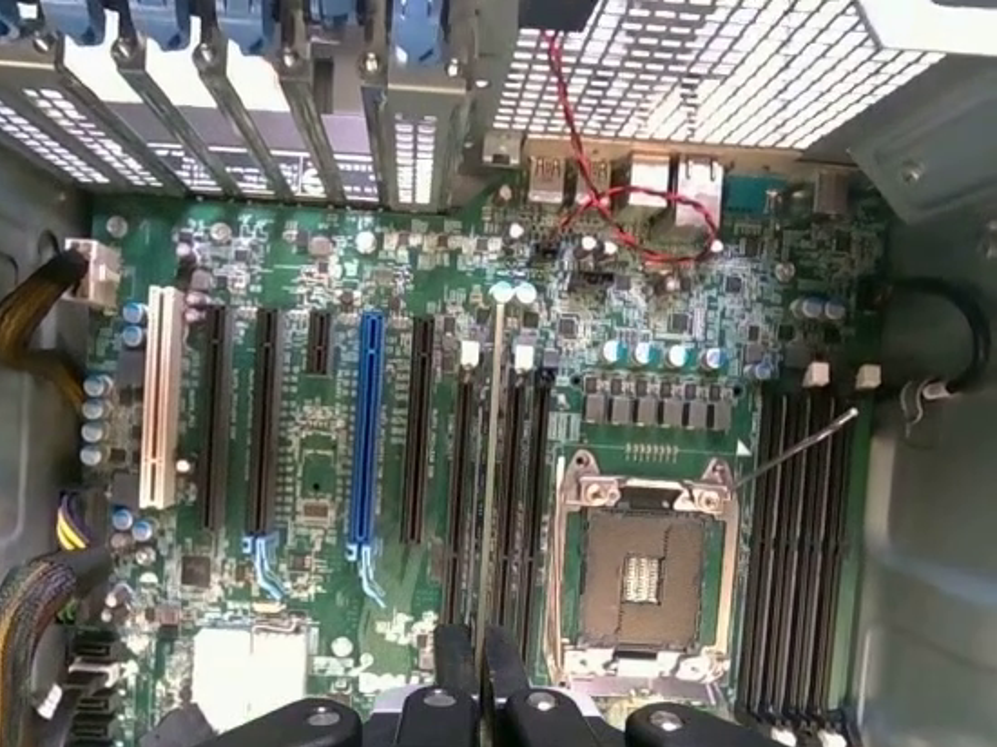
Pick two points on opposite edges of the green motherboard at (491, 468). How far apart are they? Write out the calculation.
Physical span ≈ 27.1 cm
Opposite edges: (89, 482), (756, 459)
Span in the image = √((756 − 89)² + (482 − 459)²) = 667 px
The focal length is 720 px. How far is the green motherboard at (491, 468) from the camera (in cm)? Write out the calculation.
Distance = focal length × physical span / span in the image = 720 × 27.1 / 667 = 29.3 cm
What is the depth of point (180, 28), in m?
0.164
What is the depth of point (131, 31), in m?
0.172
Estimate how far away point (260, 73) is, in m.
0.183
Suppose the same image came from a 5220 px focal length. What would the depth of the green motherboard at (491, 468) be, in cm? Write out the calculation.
Distance = focal length × physical span / span in the image = 5220 × 27.1 / 667 = 212.1 cm
